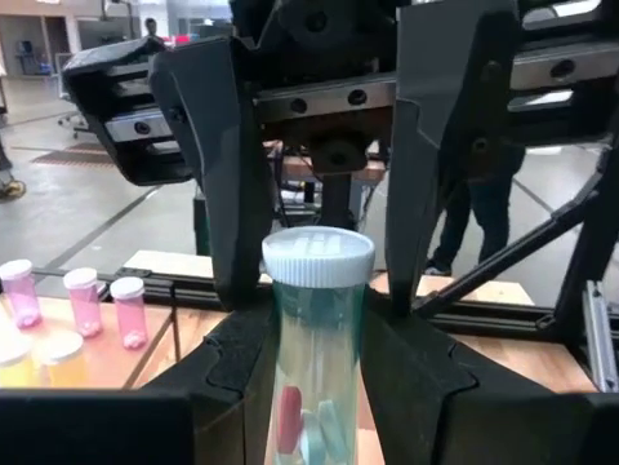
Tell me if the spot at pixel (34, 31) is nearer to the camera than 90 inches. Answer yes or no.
No
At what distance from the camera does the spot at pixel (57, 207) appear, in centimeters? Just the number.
311.0
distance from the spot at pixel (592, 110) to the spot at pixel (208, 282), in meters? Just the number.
0.653
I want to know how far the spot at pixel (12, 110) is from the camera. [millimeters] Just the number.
5091
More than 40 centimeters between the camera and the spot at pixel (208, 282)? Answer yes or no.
Yes
